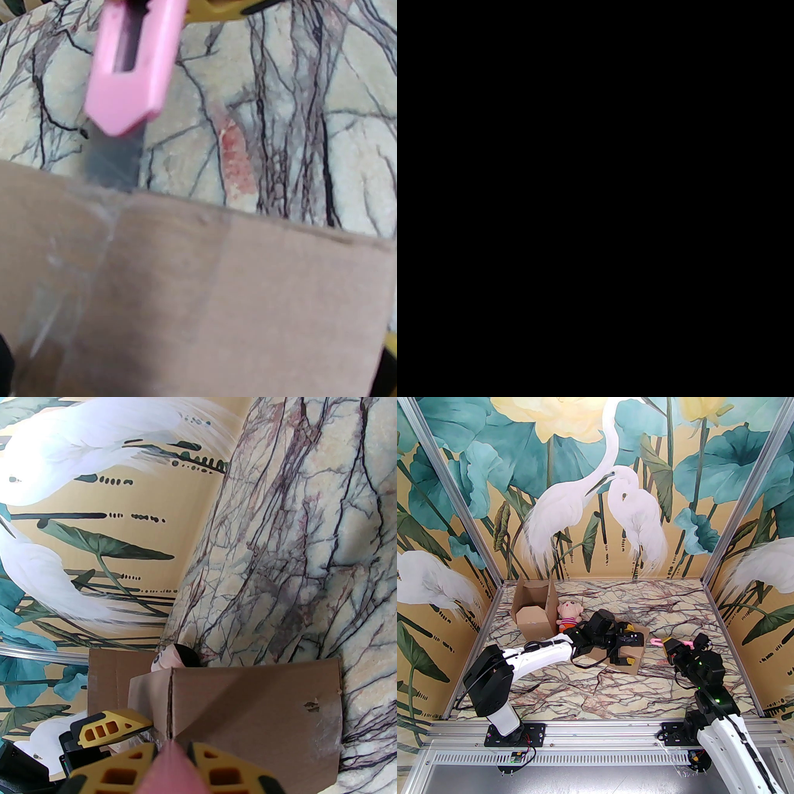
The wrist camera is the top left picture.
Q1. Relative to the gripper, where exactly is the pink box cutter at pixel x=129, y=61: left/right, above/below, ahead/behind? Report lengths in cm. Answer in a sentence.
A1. You'd move 0.8cm to the left, 5.8cm up and 5.1cm forward.

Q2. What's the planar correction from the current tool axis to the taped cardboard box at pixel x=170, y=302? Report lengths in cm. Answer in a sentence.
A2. Shift 0.3cm to the right and 1.7cm up.

